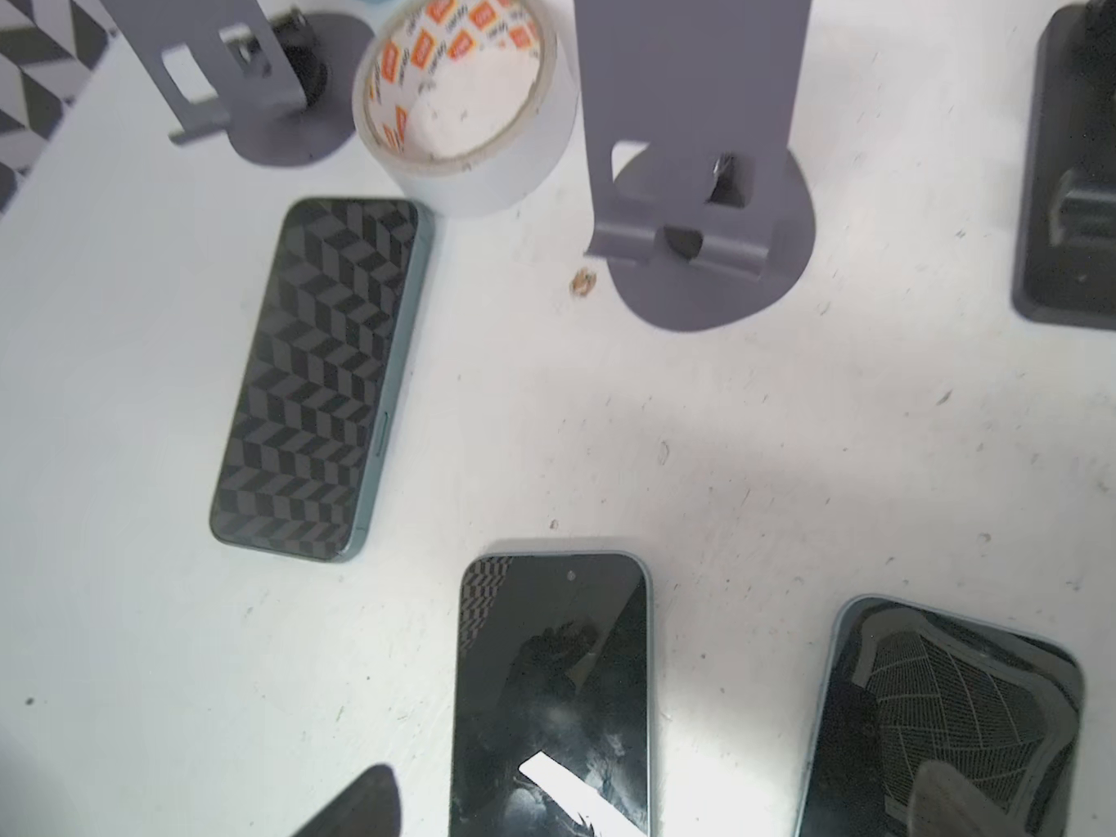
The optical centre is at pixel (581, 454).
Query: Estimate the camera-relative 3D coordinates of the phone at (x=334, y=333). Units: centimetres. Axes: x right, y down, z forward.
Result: [-13.0, -6.2, 23.3]
